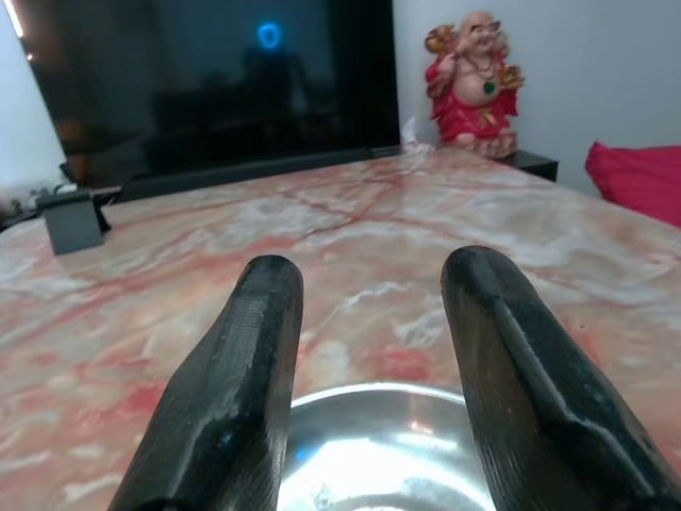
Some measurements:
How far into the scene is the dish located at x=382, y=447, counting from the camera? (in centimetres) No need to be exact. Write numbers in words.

Twenty-three centimetres

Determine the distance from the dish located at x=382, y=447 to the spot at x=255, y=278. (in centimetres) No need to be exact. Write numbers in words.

Seventeen centimetres

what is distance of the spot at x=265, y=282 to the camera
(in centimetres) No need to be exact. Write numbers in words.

Nine centimetres

